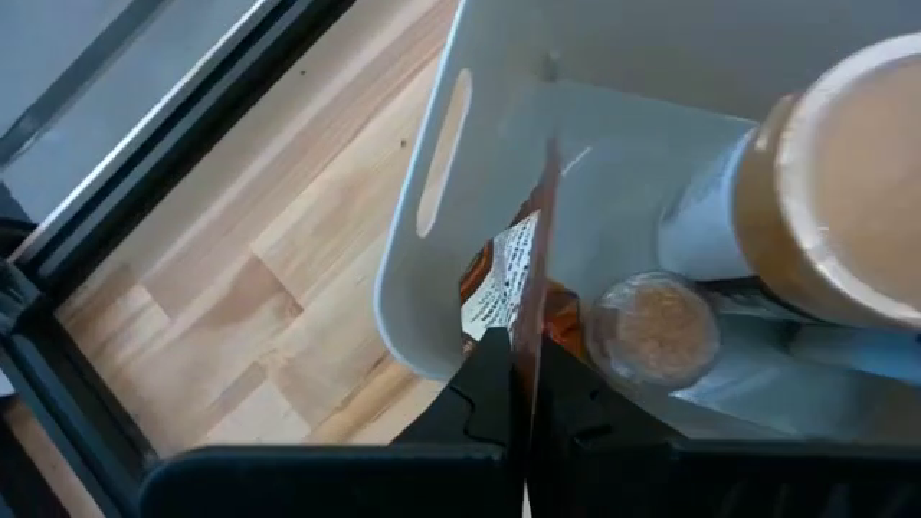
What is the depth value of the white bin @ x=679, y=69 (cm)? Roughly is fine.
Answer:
Depth: 20 centimetres.
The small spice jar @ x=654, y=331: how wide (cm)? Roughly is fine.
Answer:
Around 4 centimetres across.
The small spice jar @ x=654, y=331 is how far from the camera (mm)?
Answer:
About 133 millimetres from the camera.
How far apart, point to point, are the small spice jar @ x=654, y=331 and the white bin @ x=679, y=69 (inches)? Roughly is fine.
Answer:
Approximately 5 inches.
